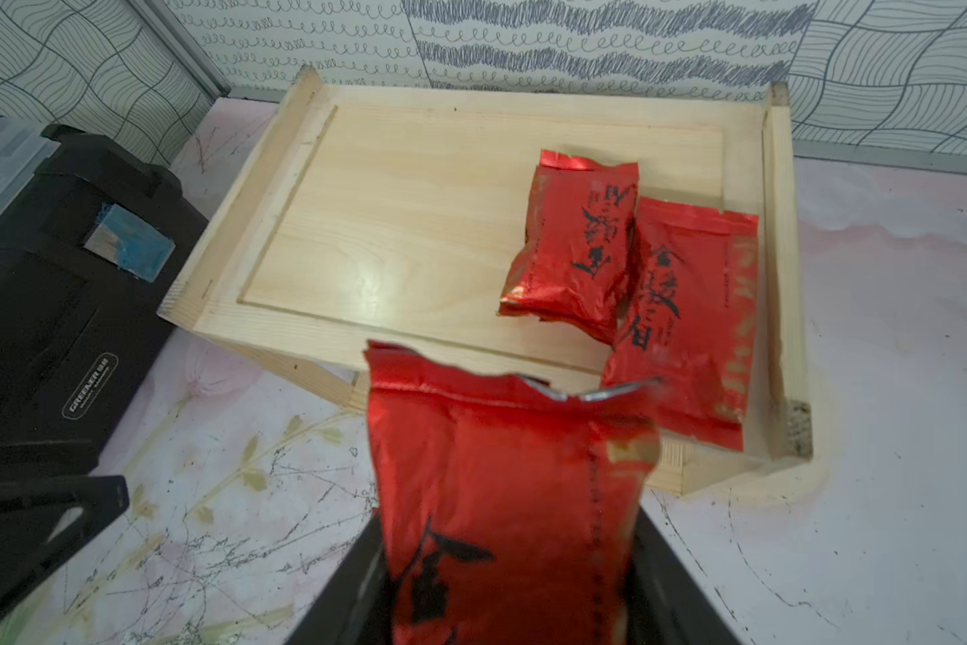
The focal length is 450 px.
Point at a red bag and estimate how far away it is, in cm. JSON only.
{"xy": [684, 342], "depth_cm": 17.6}
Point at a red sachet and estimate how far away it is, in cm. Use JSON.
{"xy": [492, 557], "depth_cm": 7.0}
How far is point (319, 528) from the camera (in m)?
0.393
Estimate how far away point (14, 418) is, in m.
0.376
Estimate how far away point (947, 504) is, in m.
0.331
